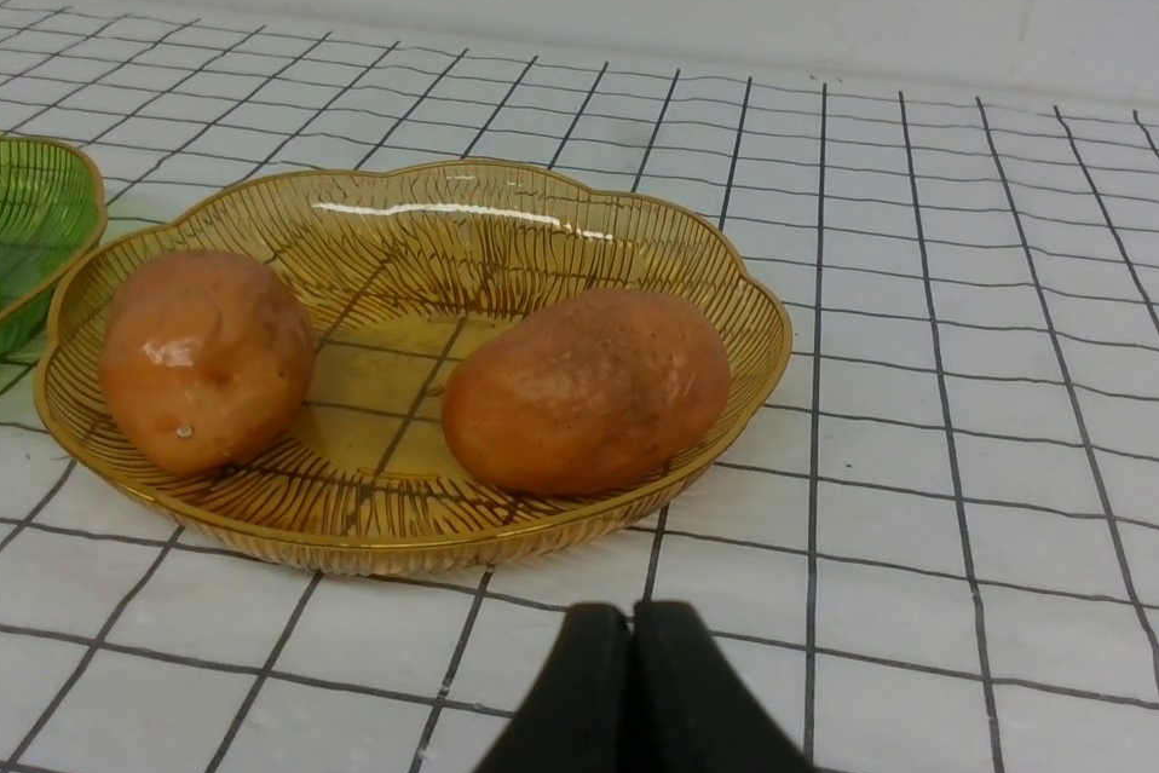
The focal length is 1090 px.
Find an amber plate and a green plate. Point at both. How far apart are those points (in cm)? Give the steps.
Amber plate: at (424, 251), depth ≈ 47.2 cm
Green plate: at (26, 184), depth ≈ 48.3 cm
Gap in the image plane ≈ 17.8 cm
Depth gap = 48.3 - 47.2 = 1.1 cm
Total distance = √(gap in the image plane² + depth gap²) = √(17.8² + 1.1²) = 17.8 cm
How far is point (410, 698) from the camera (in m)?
0.295
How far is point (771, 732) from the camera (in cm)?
8.8
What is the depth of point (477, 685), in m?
0.300
